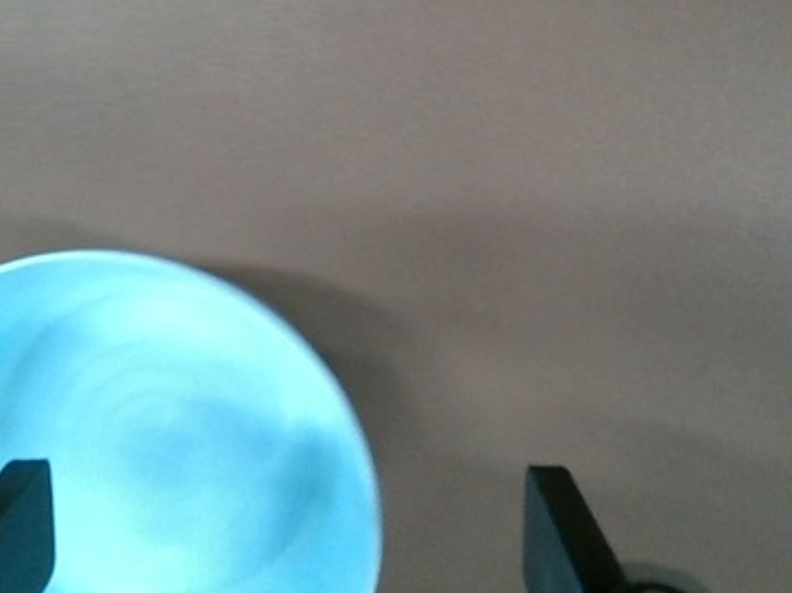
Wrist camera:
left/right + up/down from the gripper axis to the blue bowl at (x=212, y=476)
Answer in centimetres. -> Move the gripper 2.5cm left and 2.3cm down.
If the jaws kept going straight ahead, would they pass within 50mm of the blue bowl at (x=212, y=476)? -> yes
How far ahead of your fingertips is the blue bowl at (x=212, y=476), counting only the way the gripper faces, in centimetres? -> Roughly 5.2cm ahead of the tips.
